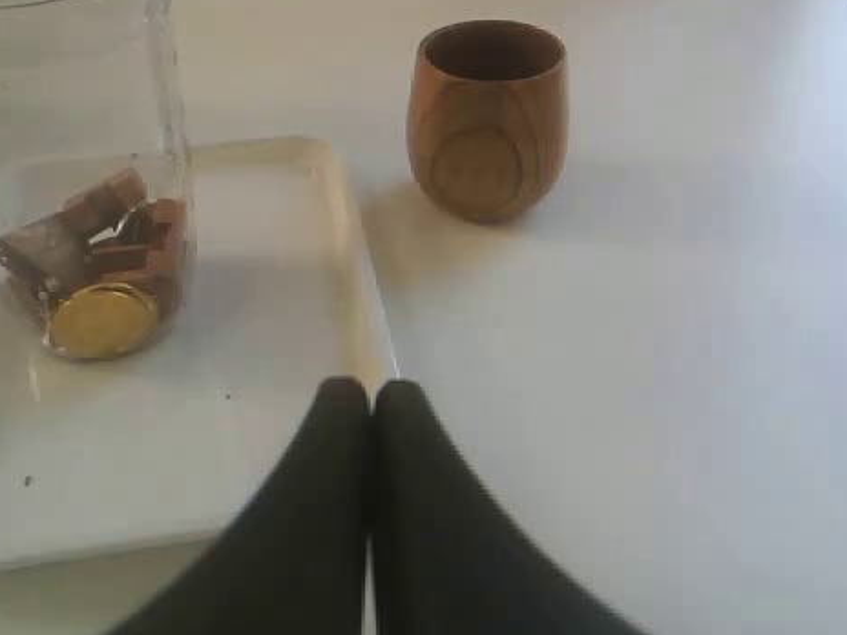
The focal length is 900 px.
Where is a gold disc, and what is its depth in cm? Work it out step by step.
Location: (108, 320)
Opposite edges: (52, 321), (156, 321)
Span in pixels = 156 - 52 = 104 px
True span ≈ 4.0 cm
Distance = focal length × true span / span in pixels = 900 × 4.0 / 104 = 34.6 cm
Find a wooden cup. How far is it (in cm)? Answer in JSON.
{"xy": [490, 95], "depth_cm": 40.4}
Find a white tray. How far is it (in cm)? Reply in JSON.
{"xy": [22, 457], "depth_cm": 33.5}
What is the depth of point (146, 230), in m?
0.343
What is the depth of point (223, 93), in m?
0.576
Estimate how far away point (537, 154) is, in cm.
42.5
